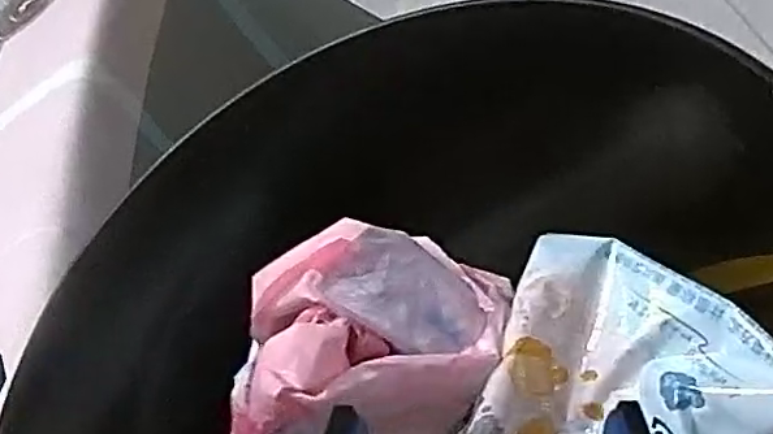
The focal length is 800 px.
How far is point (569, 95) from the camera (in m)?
0.20
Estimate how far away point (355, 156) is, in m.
0.23
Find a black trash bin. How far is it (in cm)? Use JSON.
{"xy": [501, 124], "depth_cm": 21.5}
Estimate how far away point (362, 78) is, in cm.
21.6
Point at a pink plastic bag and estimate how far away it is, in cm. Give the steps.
Position in the image: (363, 322)
Opposite edges: (253, 342), (477, 392)
Apparent span = √((477 − 253)² + (392 − 342)²) = 230 px
True span ≈ 4.8 cm
Distance from the camera = focal length × true span ÷ apparent span = 800 × 4.8 ÷ 230 = 16.7 cm
